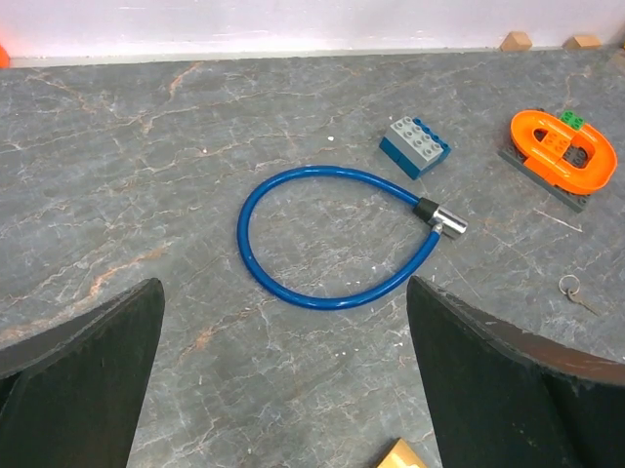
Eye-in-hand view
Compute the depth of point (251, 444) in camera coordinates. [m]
0.354 metres
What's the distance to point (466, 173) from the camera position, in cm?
55.8 centimetres
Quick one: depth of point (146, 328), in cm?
13.1 centimetres
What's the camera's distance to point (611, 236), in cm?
56.1 centimetres
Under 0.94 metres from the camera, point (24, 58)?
yep
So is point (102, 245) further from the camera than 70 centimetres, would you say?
nope
